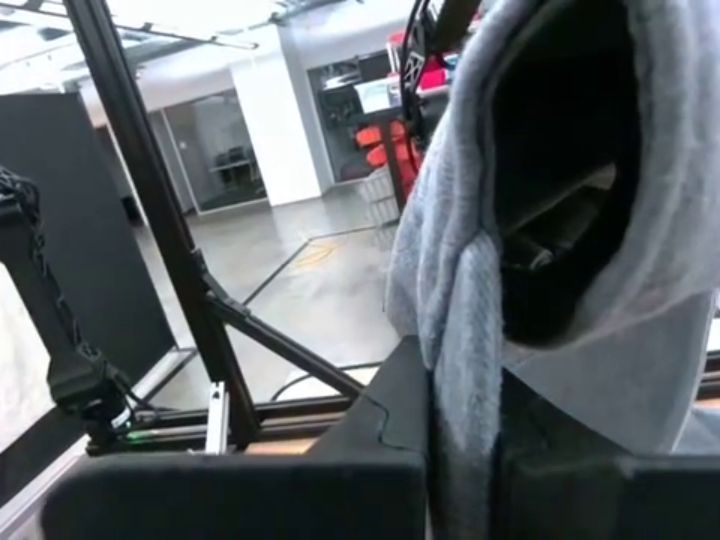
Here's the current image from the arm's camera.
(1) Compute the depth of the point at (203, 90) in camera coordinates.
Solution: 17.7 ft
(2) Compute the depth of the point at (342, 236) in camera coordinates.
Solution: 16.4 ft
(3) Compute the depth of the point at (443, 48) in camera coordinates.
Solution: 1.6 ft
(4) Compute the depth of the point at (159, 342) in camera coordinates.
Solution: 10.3 ft
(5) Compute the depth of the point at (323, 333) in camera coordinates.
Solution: 9.7 ft
